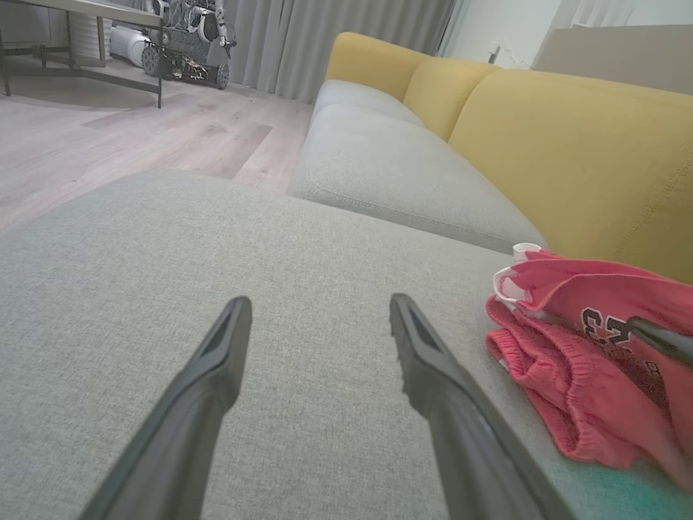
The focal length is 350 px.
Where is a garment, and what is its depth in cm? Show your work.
Position in the image: (585, 361)
Opposite edges: (591, 461), (653, 273)
Apparent span = sqrt((653 - 591)**2 + (461 - 273)**2) = 198 px
Physical span ~ 12.6 cm
Depth = focal length * physical span / apparent span = 350 * 12.6 / 198 = 22.3 cm
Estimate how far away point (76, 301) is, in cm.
24.6
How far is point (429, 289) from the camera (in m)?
0.354
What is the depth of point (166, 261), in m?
0.301
